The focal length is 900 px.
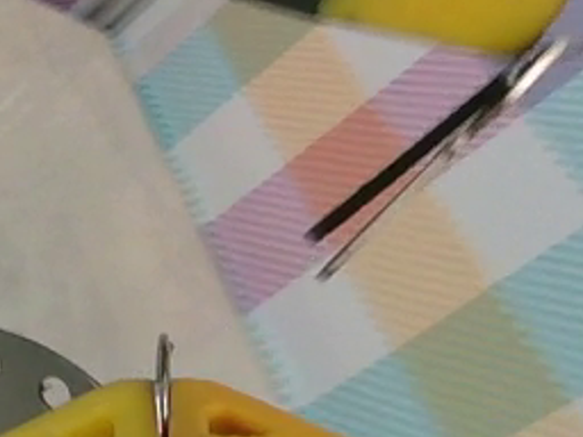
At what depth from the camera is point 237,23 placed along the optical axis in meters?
0.811

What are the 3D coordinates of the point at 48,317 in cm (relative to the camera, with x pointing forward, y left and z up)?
(51.6, 14.1, -5.8)

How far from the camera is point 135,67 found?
2.838 feet

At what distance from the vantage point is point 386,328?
69.4 centimetres

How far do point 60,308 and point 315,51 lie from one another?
34.4 centimetres

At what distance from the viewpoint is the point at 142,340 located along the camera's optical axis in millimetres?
582

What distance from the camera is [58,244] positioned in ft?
1.865

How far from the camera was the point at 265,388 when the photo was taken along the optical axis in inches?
26.59

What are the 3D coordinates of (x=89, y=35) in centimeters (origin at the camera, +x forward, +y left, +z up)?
(80.0, 18.5, 16.8)

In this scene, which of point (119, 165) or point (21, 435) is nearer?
point (21, 435)

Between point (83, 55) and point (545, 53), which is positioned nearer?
point (545, 53)

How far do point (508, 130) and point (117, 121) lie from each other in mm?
309

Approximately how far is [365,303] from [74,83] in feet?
0.954

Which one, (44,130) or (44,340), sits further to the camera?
(44,130)

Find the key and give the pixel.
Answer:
(433, 155)

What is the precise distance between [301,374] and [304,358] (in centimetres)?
1.2

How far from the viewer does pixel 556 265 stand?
643 millimetres

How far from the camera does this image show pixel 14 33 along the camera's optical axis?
68.6 cm
